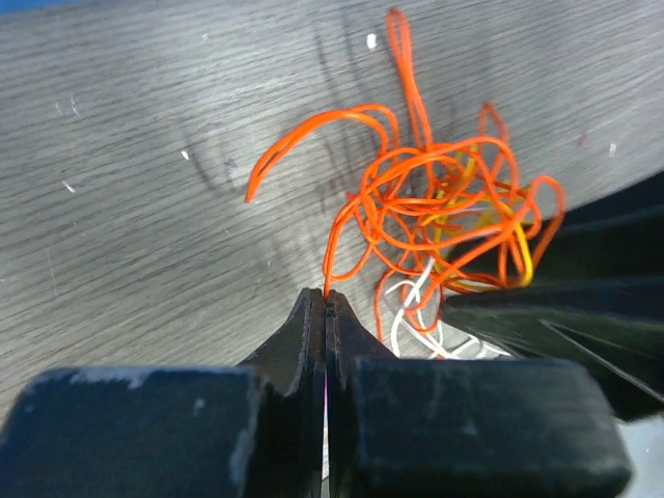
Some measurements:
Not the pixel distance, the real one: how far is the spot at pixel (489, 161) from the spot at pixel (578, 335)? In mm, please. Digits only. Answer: 94
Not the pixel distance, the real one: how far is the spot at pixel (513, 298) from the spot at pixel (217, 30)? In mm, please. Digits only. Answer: 132
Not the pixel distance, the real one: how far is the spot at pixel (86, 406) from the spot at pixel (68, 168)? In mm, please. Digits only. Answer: 108
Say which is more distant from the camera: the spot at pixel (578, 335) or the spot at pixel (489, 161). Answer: spot at pixel (489, 161)
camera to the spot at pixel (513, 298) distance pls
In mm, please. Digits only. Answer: 143
